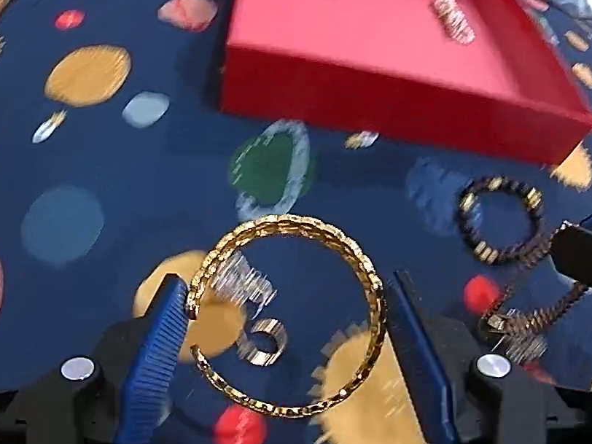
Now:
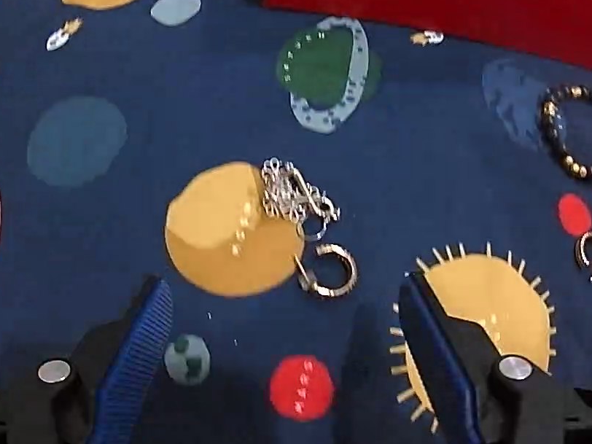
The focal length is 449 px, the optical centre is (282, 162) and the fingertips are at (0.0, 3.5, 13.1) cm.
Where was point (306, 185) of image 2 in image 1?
[249, 271]
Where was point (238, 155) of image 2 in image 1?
[193, 245]
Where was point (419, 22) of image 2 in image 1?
[357, 123]
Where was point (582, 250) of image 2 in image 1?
[485, 325]
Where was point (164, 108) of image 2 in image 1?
[134, 202]
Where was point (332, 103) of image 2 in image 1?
[274, 201]
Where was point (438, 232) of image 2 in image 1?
[357, 309]
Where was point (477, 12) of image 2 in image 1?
[410, 116]
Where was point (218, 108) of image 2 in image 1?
[179, 204]
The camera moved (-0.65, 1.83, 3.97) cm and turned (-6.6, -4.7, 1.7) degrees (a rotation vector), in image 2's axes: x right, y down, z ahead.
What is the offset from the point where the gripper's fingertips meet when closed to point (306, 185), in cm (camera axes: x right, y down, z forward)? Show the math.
Match in image 1: (249, 271)
Lens distortion: too large to triangulate
Estimated depth ~ 15.9 cm
Right of the camera = (x - centre x) * depth / focal length = (306 - 282) * 15.9 / 449 = 0.8 cm
Down from the camera = (y - centre y) * depth / focal length = (185 - 162) * 15.9 / 449 = 0.8 cm
From the fingertips = (right, down, depth) - fingertips = (0.8, 0.8, 15.9) - (0.0, 3.5, 13.1) = (0.8, -2.7, 2.8) cm
Is that point where the fingertips would close? no
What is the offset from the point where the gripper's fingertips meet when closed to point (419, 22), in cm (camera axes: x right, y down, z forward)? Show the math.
Match in image 1: (357, 123)
Lens distortion: too large to triangulate
Estimated depth ~ 20.8 cm
Right of the camera ~ 6.8 cm
Down from the camera ~ -6.9 cm
From the fingertips = (right, down, depth) - fingertips = (6.8, -6.9, 20.8) - (0.0, 3.5, 13.1) = (6.8, -10.4, 7.7) cm
Is that point where the fingertips would close? no
